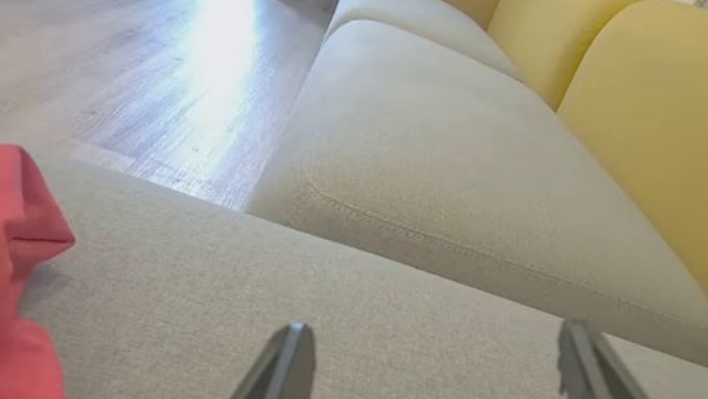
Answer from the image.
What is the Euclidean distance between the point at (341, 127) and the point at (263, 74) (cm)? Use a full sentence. The point at (341, 127) and the point at (263, 74) sit about 141.3 cm from each other.
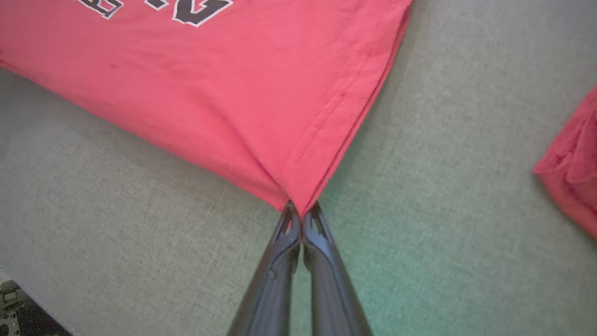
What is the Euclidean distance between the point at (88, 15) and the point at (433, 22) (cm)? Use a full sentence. The point at (88, 15) and the point at (433, 22) sit about 29.3 cm from each other.
